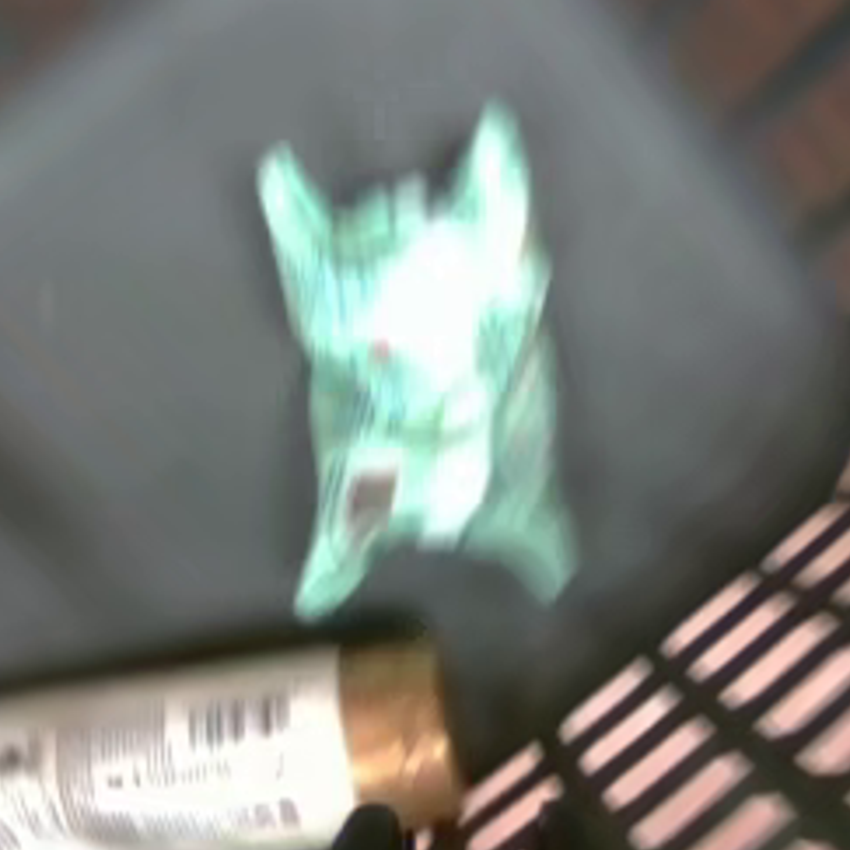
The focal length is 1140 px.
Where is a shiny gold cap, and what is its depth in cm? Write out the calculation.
Location: (386, 676)
Edge pixels: (382, 646), (416, 824)
Span in the image = sqrt((416 - 382)^2 + (824 - 646)^2) = 181 px
Physical span ≈ 4.6 cm
Depth = focal length * physical span / span in the image = 1140 * 4.6 / 181 = 29.0 cm
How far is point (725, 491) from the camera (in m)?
0.33
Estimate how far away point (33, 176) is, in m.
0.32
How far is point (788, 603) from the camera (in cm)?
28.2
